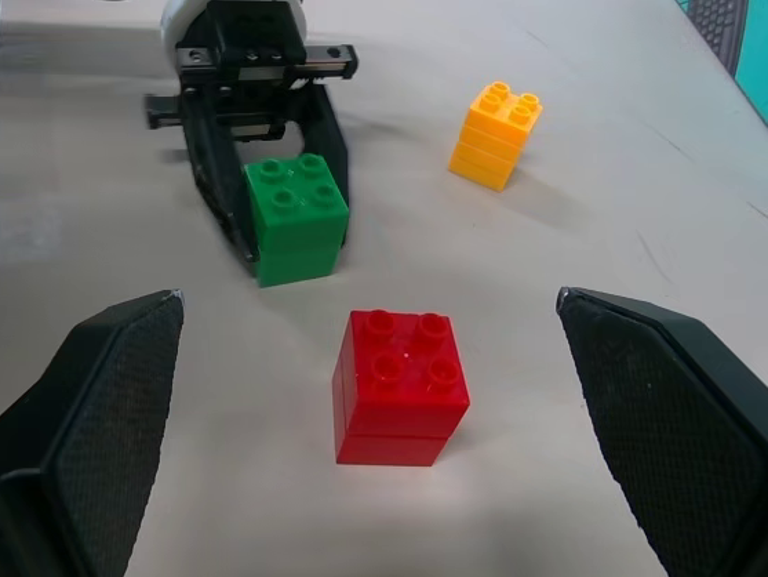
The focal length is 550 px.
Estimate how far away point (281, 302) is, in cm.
19.8
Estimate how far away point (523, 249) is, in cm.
23.7
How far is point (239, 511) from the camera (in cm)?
14.3
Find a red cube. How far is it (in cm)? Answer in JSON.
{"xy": [397, 385], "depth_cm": 14.5}
